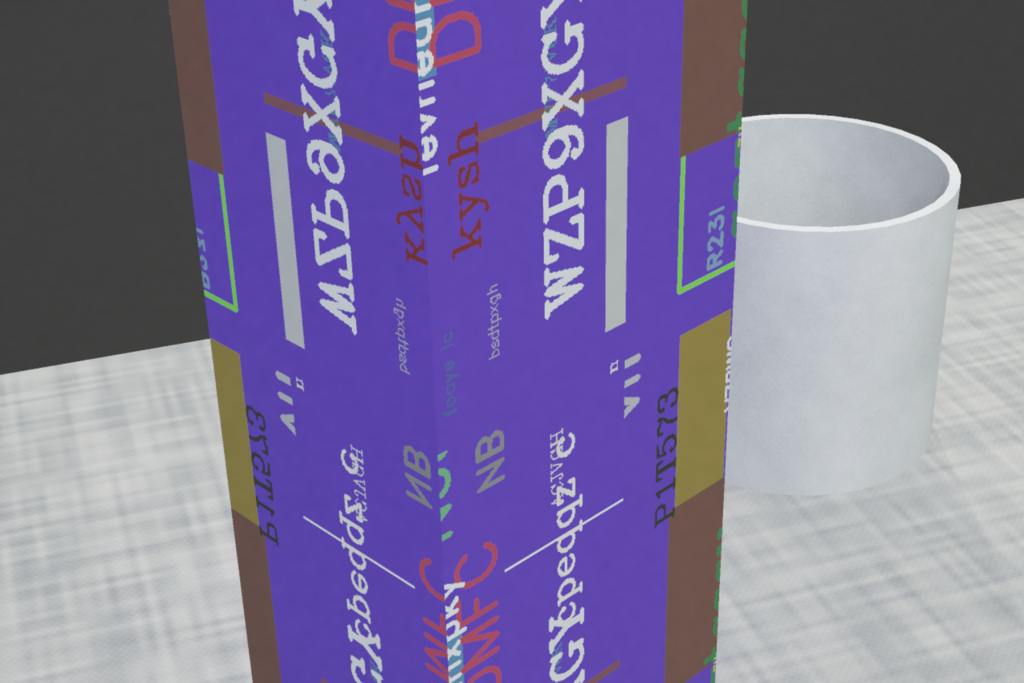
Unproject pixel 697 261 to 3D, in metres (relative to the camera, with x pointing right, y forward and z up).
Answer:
(0.034, 0.308, 0.015)

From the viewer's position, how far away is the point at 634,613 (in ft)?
1.095

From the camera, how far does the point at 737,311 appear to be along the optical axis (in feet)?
1.518

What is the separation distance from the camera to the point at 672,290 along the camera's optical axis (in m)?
0.306

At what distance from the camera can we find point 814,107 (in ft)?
9.213

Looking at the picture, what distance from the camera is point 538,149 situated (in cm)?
26.7

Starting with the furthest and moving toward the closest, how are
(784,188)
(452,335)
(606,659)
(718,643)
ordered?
(784,188) → (718,643) → (606,659) → (452,335)

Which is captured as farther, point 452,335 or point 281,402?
point 281,402

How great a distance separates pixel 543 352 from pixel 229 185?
62 mm

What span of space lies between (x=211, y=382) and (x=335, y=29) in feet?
1.020

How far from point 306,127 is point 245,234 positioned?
33 millimetres

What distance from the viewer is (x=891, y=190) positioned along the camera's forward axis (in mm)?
512

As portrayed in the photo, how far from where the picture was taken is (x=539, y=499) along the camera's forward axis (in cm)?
29.8

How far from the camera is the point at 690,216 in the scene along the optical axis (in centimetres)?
30.2

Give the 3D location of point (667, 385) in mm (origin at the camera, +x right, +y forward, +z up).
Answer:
(29, 315, -8)

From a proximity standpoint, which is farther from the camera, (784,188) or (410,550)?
(784,188)

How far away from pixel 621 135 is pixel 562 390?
0.151ft

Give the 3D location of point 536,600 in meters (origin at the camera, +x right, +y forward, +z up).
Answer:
(0.005, 0.308, -0.048)

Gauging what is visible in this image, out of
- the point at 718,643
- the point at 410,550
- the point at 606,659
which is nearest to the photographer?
the point at 410,550

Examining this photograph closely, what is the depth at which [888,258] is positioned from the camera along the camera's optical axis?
45.1 centimetres

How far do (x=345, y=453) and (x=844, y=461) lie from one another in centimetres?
22.3

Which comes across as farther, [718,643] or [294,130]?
[718,643]

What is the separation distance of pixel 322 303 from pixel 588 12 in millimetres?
67
